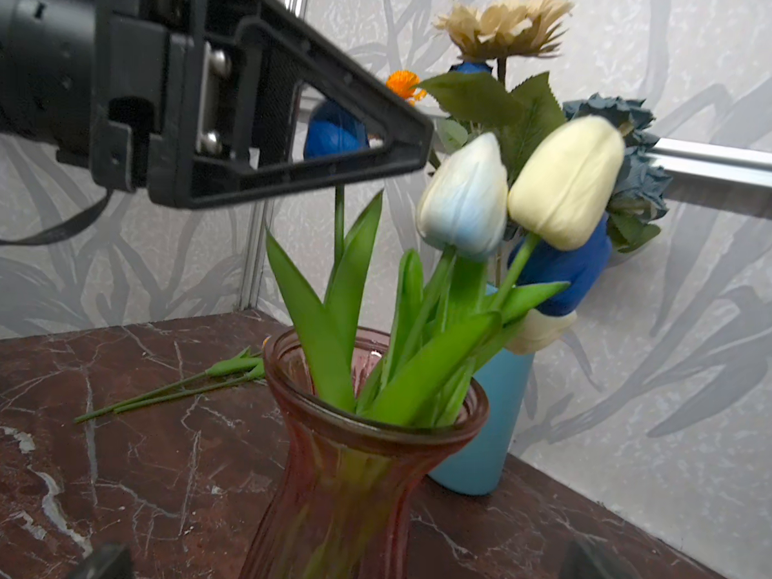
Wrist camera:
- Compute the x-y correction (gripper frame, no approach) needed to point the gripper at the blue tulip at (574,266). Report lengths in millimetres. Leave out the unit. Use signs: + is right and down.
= [96, -24]
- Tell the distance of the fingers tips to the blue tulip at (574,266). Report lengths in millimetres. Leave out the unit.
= 142
